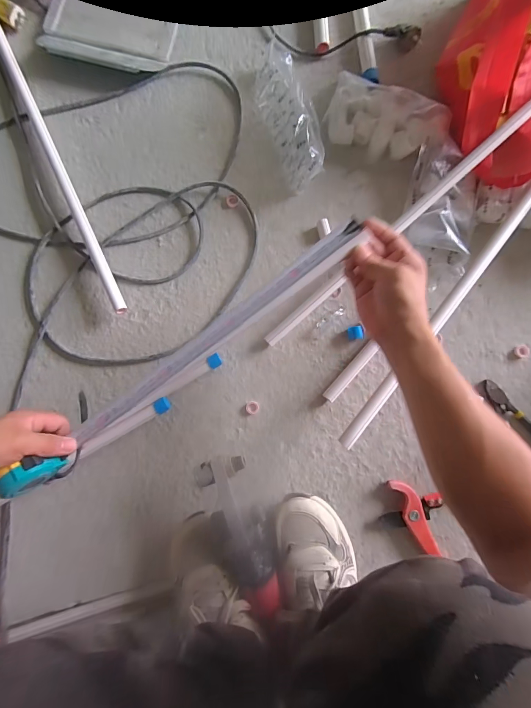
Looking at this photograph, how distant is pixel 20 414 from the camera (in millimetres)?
382

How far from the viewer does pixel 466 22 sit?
23.03 inches

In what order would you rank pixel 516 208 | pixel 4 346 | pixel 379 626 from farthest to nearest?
pixel 4 346
pixel 516 208
pixel 379 626

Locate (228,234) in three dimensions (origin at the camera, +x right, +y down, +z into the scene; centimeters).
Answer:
(-6.7, -21.4, 59.4)

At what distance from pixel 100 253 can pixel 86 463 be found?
353mm

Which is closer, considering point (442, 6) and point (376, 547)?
point (376, 547)

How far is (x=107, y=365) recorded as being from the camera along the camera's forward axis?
577 mm

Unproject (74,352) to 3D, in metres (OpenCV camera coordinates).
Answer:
(-0.333, -0.003, 0.579)

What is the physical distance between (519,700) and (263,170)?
665mm

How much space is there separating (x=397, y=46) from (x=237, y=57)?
0.289 metres

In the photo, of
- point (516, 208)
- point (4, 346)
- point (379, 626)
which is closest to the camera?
point (379, 626)

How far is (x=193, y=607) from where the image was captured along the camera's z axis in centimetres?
46.5

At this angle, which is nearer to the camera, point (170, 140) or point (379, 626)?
point (379, 626)

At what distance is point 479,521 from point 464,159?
0.520 meters

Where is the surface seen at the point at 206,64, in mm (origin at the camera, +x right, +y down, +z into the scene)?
(-111, -543, 623)

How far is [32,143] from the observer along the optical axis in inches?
23.53

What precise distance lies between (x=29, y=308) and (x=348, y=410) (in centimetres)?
58.1

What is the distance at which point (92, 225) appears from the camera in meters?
0.599

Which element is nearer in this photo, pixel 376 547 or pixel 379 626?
pixel 379 626

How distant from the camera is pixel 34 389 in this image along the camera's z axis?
0.575 meters

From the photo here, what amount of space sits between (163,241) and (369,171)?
1.266 ft

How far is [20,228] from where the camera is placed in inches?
23.46

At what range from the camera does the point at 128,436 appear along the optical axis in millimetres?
563
